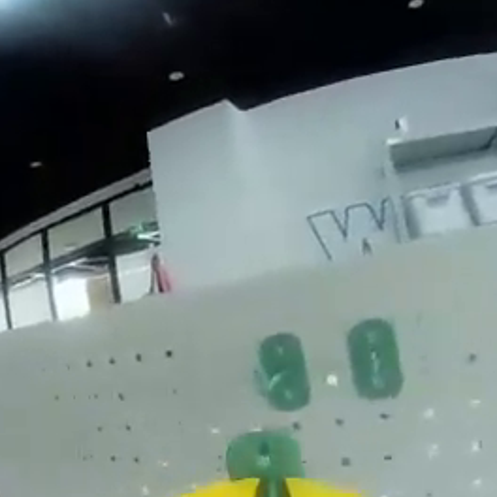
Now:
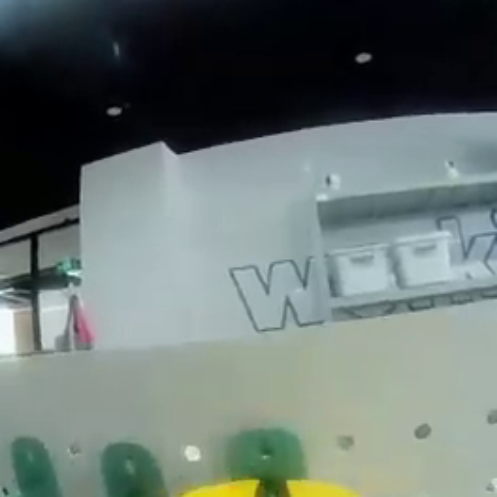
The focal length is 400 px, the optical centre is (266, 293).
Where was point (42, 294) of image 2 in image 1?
[119, 259]
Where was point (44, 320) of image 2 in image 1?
[124, 284]
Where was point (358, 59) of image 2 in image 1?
[411, 4]
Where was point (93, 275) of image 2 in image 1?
[169, 235]
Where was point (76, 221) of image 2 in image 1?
[147, 184]
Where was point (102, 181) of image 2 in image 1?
[170, 144]
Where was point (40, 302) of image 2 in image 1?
[118, 266]
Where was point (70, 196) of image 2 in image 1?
[140, 162]
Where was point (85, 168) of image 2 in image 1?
[151, 133]
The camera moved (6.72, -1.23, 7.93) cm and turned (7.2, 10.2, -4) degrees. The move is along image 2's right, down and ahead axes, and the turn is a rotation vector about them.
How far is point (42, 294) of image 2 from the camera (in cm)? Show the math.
In image 1: (119, 259)
Lens distortion: too large to triangulate
Depth ≈ 365.2 cm
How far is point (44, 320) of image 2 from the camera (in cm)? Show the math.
In image 1: (124, 284)
Lens distortion: too large to triangulate
Depth ≈ 360.9 cm
